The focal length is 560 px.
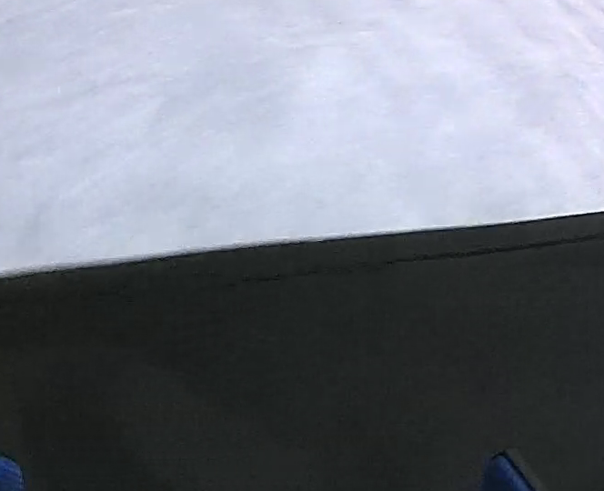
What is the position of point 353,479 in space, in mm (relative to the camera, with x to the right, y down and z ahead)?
(17, 72, 164)

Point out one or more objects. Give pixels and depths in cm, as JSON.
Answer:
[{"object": "bed", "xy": [251, 27], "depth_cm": 27.3}]

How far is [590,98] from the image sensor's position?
287 millimetres

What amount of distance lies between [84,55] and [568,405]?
0.856ft

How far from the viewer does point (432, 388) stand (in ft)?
0.600

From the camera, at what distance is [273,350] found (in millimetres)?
181

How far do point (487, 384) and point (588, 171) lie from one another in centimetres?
13.8

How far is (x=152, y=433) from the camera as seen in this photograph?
0.525 feet

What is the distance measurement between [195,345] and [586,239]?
17.5 cm

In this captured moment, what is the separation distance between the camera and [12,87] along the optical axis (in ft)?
0.756

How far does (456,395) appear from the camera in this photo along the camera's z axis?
0.183 metres

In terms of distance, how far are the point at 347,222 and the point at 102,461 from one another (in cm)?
12.9

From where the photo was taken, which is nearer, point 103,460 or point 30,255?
point 103,460

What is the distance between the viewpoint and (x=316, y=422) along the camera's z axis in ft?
0.560

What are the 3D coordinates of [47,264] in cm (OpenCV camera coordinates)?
(-9.3, 0.5, 19.0)

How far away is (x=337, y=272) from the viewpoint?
20.0 cm

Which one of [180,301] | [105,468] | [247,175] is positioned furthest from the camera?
[247,175]

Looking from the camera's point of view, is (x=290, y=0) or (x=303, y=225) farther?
(x=290, y=0)
